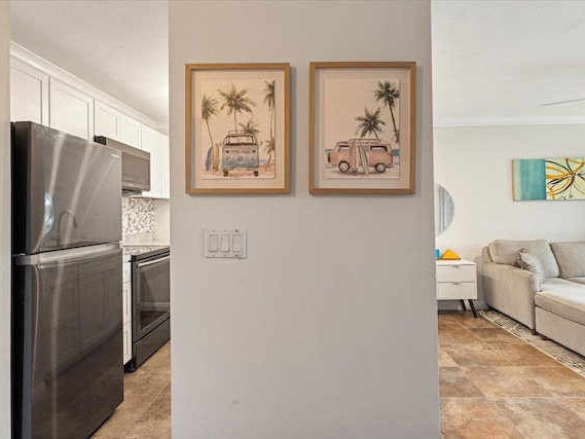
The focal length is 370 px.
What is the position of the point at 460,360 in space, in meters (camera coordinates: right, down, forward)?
(1.42, 1.19, 3.13)

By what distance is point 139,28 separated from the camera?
7.67 feet

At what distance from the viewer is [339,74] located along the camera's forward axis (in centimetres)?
141

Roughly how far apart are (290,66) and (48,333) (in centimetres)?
162

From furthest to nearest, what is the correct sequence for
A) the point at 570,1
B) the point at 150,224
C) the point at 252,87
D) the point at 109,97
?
the point at 150,224 → the point at 109,97 → the point at 570,1 → the point at 252,87

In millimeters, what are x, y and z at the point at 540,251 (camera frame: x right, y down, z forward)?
(2933, 376, 4350)

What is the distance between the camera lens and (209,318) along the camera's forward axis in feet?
4.74

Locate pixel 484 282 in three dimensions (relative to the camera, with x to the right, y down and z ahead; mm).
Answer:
(2475, 806, 4740)

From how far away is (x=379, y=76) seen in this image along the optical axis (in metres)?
1.41

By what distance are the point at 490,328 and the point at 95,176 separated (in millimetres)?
4022

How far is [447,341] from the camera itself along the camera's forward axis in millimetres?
3596

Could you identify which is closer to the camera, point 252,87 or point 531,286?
point 252,87

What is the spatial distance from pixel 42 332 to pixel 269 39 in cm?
162

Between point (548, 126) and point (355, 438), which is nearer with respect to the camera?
point (355, 438)

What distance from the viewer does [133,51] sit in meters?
2.68

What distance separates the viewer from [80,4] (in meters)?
2.08

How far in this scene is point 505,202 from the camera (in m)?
4.83

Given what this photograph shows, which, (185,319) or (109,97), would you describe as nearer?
(185,319)

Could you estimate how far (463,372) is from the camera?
2876mm

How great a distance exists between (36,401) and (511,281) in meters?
4.29

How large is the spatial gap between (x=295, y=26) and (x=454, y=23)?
1.49m

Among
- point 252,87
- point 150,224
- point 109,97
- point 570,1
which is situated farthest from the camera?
point 150,224

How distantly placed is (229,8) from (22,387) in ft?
6.00
